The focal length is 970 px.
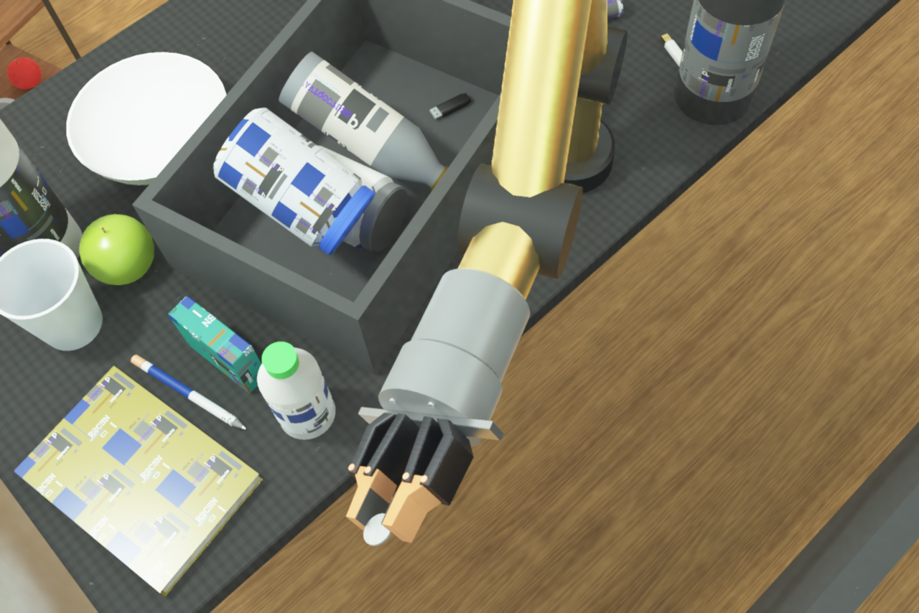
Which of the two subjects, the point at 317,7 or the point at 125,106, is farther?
the point at 125,106

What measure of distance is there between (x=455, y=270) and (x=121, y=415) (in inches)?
17.30

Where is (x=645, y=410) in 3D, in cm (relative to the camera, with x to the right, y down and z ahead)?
(32.2, 18.1, 168.8)

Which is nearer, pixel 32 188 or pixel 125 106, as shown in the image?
pixel 32 188

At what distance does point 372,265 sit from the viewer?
102.5cm

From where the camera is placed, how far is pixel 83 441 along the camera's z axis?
93.3 centimetres

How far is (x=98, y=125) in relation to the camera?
110.5 cm

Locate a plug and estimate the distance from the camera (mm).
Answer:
(450, 105), 1108 mm

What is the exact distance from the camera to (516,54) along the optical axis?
684mm

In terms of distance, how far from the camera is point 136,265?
0.99 meters

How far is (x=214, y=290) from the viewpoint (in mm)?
1024

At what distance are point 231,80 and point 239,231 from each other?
21.8 centimetres

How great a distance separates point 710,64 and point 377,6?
37.8 cm

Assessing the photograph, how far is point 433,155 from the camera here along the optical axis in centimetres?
100.7

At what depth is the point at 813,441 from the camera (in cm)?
164.7

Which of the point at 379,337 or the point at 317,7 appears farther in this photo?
the point at 317,7

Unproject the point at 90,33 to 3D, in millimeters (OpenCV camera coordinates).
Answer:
(-826, -611, 2174)

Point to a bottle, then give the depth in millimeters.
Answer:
[360,122], 978 millimeters

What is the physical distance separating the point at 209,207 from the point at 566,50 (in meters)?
0.50
